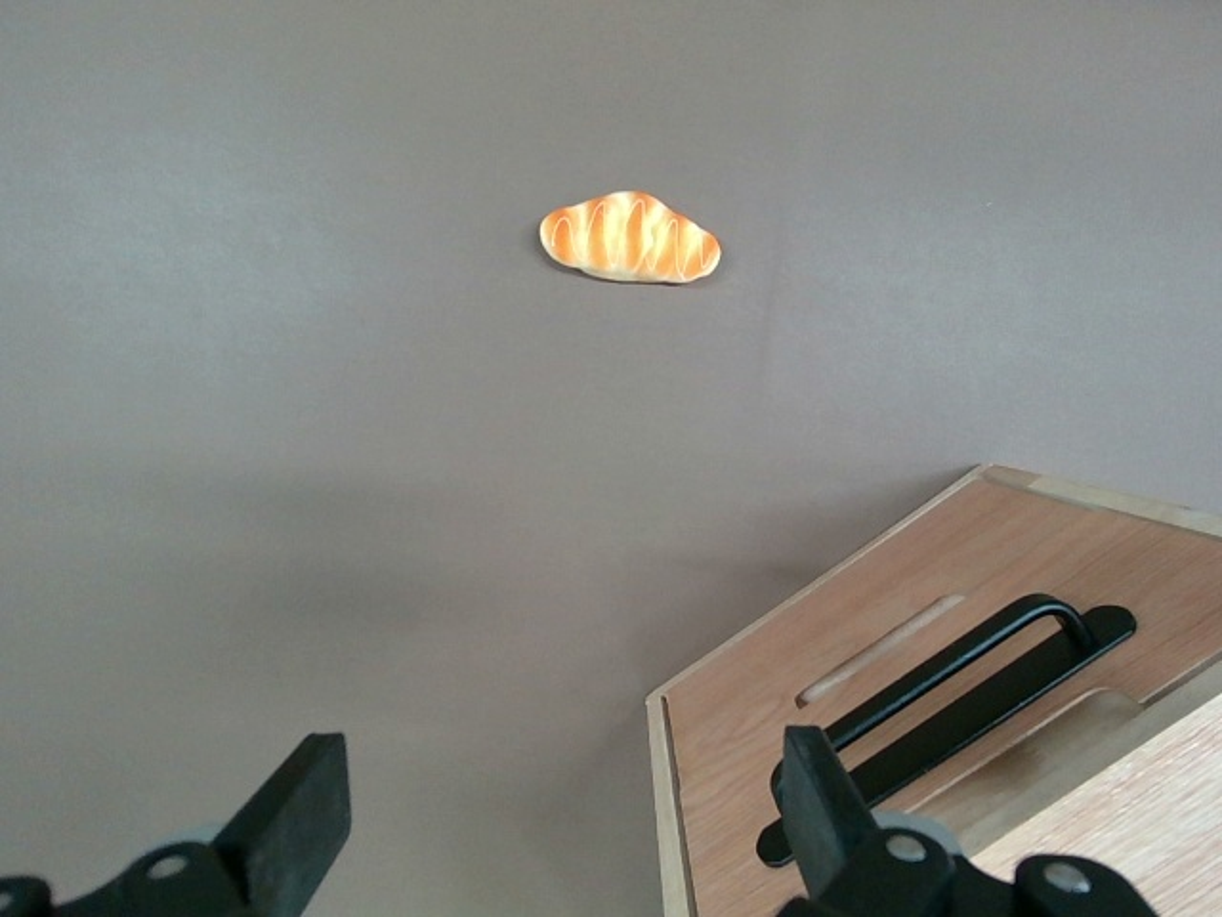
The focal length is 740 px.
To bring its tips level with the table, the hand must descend 42.6 cm.
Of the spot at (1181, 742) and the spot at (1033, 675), the spot at (1181, 742) is higher.
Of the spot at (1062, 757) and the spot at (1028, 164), the spot at (1062, 757) is higher.
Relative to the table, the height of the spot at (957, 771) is 27.4 cm.
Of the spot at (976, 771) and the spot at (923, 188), the spot at (976, 771) is higher.
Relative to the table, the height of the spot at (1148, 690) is 29.7 cm.
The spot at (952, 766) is 27.0 cm above the table.
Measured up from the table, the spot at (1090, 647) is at 26.0 cm.
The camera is 58.2 cm above the table.
